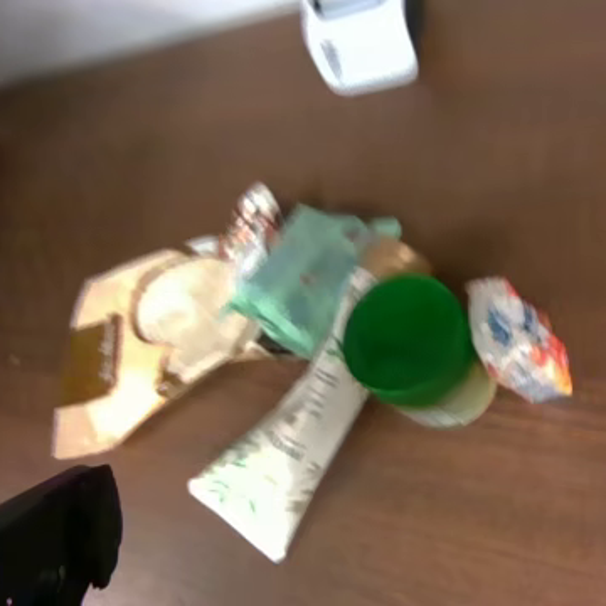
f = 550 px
<question>How far should the jaws open to grab the green lid? Give it in cm.</question>
<answer>6.4</answer>
<question>From where this photo was taken, how far away is the green lid? Give it in cm.</question>
<answer>27.3</answer>
